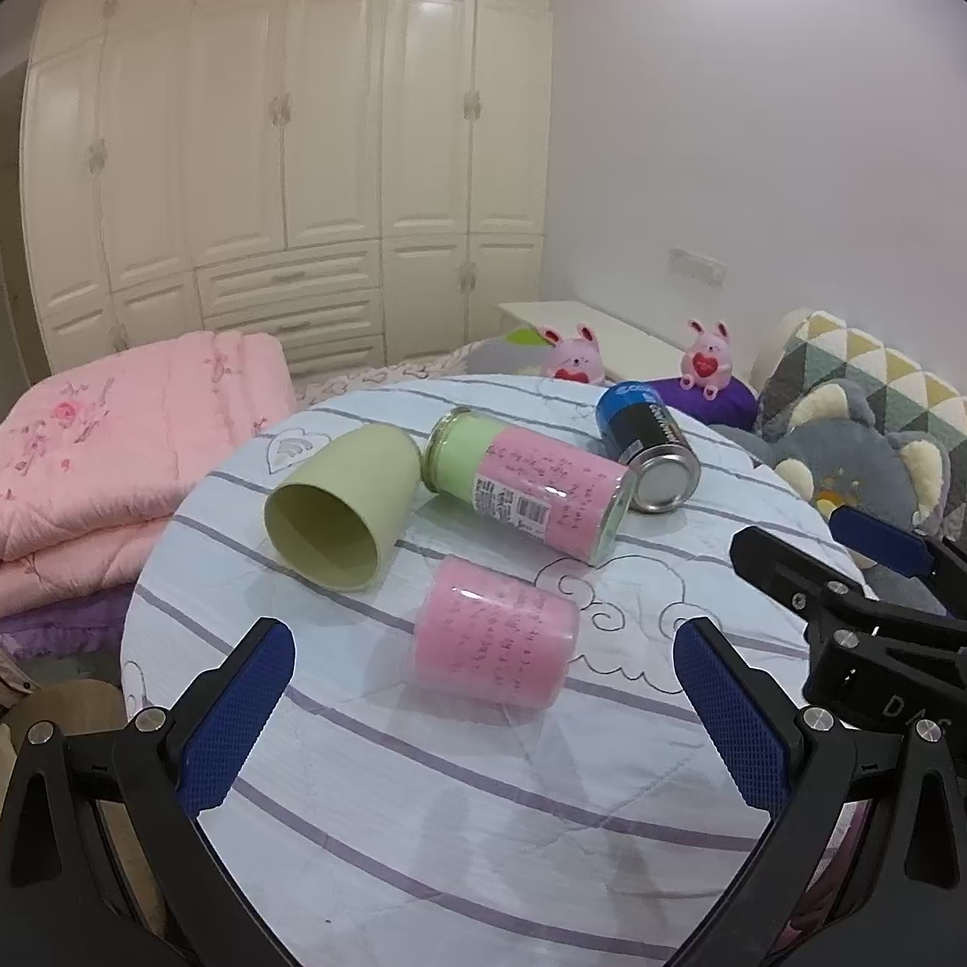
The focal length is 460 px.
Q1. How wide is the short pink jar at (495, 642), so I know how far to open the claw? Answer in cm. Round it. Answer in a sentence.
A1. The true width of the short pink jar at (495, 642) is 7 cm.

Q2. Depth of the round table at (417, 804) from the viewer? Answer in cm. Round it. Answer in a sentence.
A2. In this image, the depth of the round table at (417, 804) is roughly 16 cm.

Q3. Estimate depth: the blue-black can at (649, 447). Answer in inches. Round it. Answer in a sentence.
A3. In this image, the depth of the blue-black can at (649, 447) is roughly 12 in.

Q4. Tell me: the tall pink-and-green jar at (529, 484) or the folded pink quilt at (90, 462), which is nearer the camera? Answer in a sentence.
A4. Looking at the tall pink-and-green jar at (529, 484) and the folded pink quilt at (90, 462), the camera sits closer to the tall pink-and-green jar.

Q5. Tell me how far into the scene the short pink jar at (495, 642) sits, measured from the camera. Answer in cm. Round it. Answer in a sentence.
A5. The short pink jar at (495, 642) lies at roughly 19 cm from the camera.

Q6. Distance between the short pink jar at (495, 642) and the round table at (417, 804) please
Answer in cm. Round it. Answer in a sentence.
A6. The Euclidean distance from the short pink jar at (495, 642) to the round table at (417, 804) measures 8 cm.

